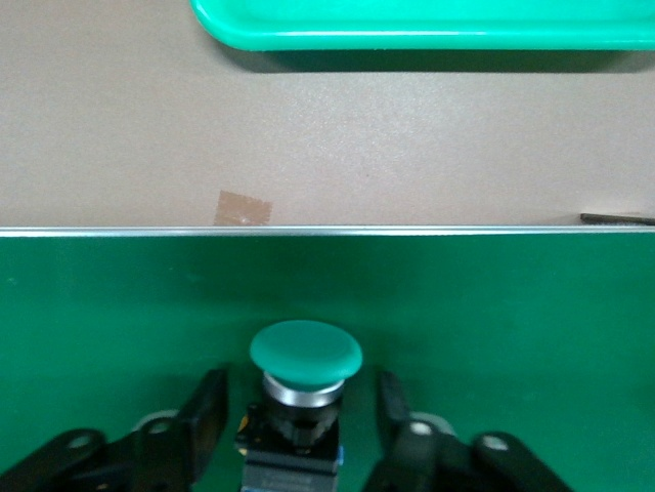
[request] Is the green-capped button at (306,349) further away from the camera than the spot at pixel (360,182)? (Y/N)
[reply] N
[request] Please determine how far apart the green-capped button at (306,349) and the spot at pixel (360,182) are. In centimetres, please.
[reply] 10.6cm
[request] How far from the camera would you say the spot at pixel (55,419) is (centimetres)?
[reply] 16.0cm
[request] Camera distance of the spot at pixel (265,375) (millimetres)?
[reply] 138mm
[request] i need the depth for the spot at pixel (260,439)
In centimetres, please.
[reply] 13.8cm
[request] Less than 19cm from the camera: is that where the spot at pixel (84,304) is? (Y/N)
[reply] Y
